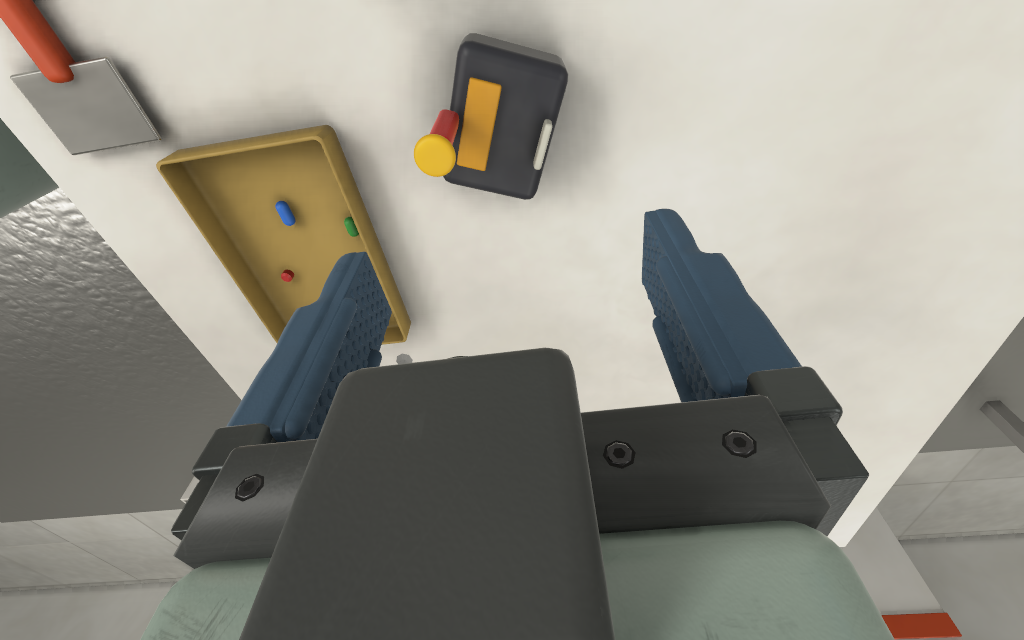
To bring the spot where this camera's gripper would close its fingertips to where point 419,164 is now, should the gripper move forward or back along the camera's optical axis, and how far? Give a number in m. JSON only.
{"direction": "forward", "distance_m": 0.075}

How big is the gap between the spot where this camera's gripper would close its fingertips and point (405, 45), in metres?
0.226

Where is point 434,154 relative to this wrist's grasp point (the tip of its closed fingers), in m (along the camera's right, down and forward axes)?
(-0.039, -0.067, 0.071)

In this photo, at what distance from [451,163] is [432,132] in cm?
2.5

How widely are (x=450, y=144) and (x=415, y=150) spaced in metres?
0.018

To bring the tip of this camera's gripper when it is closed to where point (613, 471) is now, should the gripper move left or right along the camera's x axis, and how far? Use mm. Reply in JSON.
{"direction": "right", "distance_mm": 17}

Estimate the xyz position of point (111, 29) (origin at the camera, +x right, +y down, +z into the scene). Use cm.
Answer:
(-26.4, -19.2, 28.9)

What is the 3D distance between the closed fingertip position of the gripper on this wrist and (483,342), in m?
0.317

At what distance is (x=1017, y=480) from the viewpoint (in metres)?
2.103

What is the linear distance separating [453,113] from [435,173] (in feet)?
0.205

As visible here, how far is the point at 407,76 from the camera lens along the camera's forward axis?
0.306 metres

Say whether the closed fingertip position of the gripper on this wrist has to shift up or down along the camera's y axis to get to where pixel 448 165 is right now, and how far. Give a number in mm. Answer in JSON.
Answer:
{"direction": "up", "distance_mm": 62}

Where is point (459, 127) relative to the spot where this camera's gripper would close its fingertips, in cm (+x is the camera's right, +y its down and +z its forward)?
(-3.3, -10.6, 12.8)

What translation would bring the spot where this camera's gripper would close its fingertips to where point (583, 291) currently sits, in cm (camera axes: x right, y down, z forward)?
(7.1, -0.8, 26.9)

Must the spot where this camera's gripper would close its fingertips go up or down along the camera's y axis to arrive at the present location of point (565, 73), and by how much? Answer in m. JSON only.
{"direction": "up", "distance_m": 0.131}

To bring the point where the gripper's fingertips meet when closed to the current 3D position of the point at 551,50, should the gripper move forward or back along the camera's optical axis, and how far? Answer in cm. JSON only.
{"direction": "forward", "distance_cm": 13.9}

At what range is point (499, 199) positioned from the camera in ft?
1.197

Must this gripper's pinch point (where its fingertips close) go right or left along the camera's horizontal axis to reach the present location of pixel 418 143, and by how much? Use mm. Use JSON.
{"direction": "left", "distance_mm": 47}

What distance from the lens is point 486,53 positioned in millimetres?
259

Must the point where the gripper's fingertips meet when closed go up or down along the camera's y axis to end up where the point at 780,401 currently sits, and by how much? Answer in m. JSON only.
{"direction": "down", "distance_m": 0.034}
